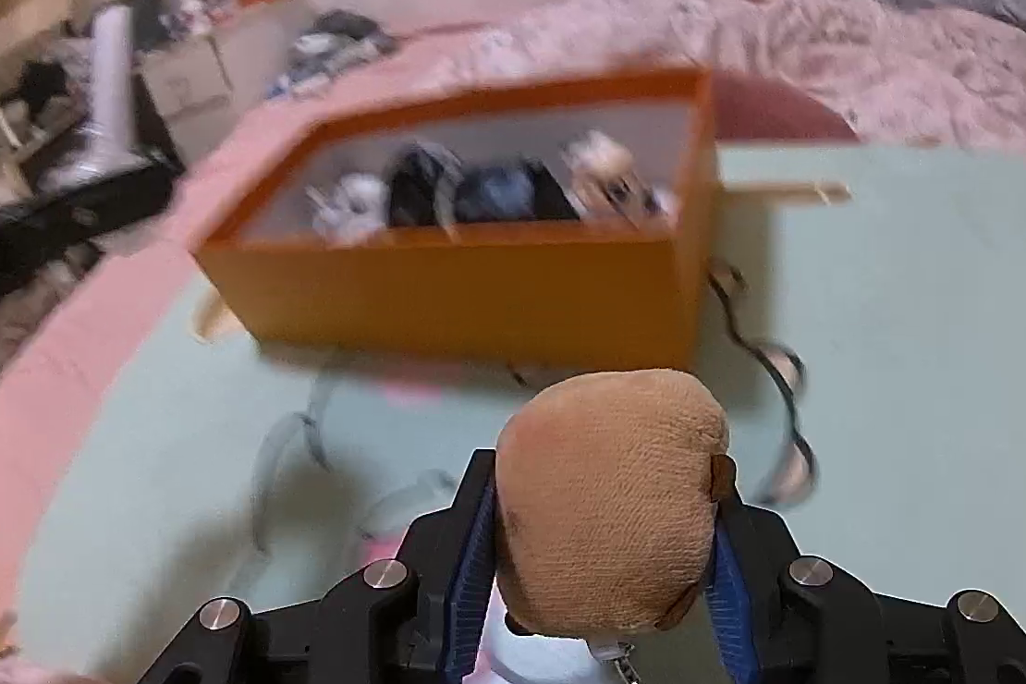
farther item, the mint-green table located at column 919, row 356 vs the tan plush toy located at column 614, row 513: mint-green table
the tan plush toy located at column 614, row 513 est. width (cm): 3.9
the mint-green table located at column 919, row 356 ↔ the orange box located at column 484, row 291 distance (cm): 16.4
